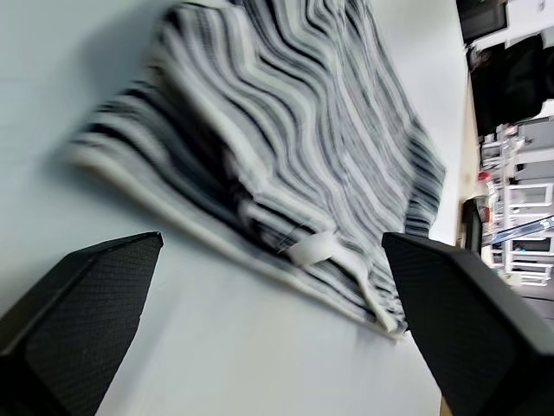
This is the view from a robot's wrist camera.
| the spot at pixel x=49, y=83/the spot at pixel x=286, y=314 closer to camera | The spot at pixel x=49, y=83 |
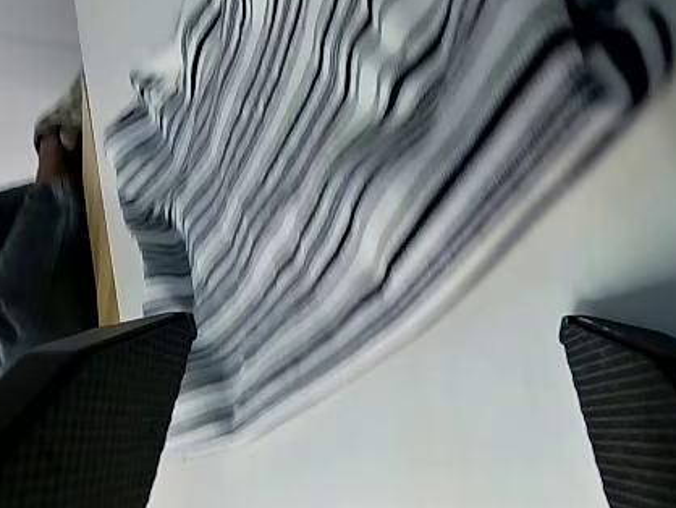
| the striped T-shirt @ x=405, y=133/the spot at pixel x=67, y=400 closer to camera | The spot at pixel x=67, y=400 |
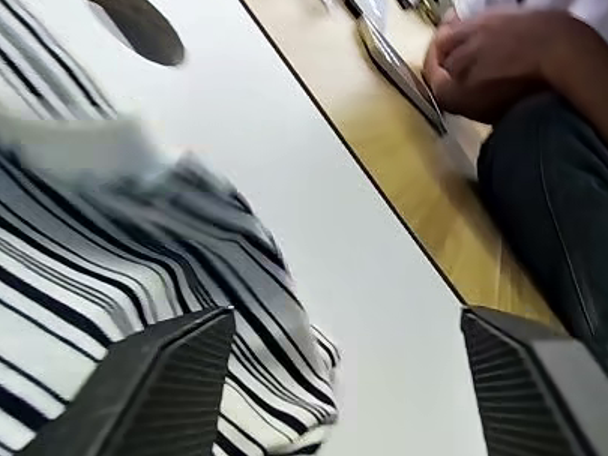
| the spot at pixel x=186, y=251/the spot at pixel x=2, y=372 closer to camera | The spot at pixel x=2, y=372 |
